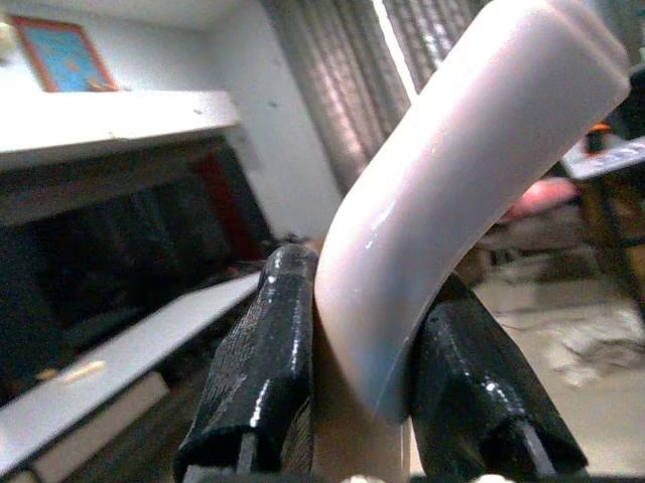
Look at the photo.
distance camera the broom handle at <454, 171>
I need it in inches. 2.5in
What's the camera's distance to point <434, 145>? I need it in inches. 2.5in
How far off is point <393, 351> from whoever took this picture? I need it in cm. 6.7cm
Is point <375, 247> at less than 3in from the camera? yes
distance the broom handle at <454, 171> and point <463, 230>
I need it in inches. 0.4in
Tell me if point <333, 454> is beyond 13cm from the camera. no
